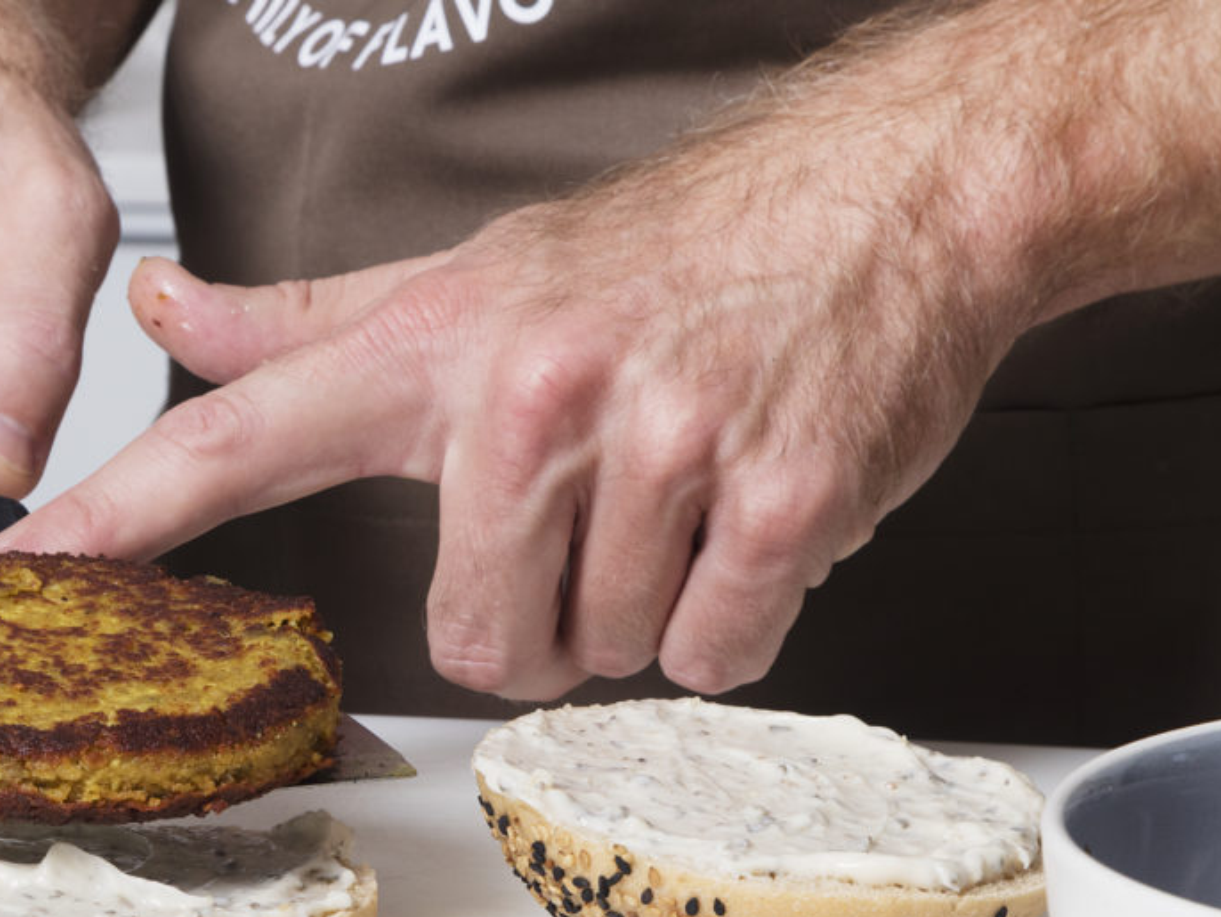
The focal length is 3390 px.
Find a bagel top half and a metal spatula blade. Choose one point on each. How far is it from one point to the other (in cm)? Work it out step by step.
Bagel top half: at (766, 844), depth ≈ 61.0 cm
Metal spatula blade: at (344, 768), depth ≈ 64.1 cm
Difference across the image ≈ 7.6 cm
Depth difference = 64.1 − 61.0 = 3.1 cm
Distance = √(difference across the image² + depth difference²) = √(7.6² + 3.1²) = 8.2 cm
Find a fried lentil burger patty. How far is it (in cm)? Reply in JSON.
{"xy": [54, 691], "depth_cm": 61.3}
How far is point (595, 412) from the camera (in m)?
0.67
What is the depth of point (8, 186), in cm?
79.8
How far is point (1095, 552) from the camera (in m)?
0.86
